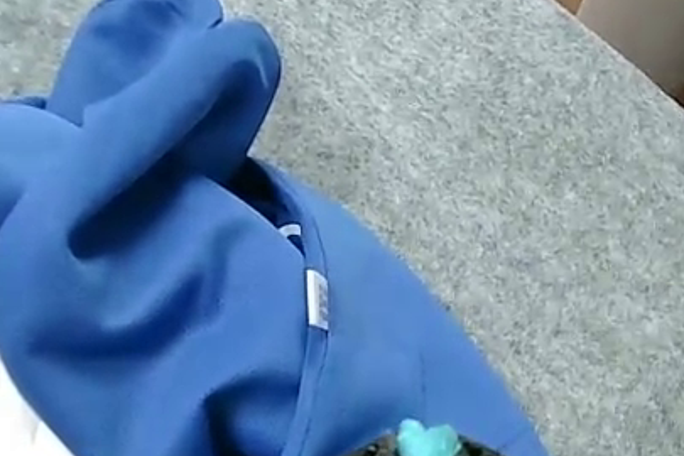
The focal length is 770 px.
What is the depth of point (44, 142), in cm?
19.0
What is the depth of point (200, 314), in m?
0.188
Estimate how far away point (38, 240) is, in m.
0.170
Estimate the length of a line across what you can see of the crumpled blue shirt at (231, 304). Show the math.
True span ≈ 9.7 cm
Opposite edges: (50, 427), (355, 221)
Span in pixels = √((355 - 50)² + (427 - 221)²) = 368 px
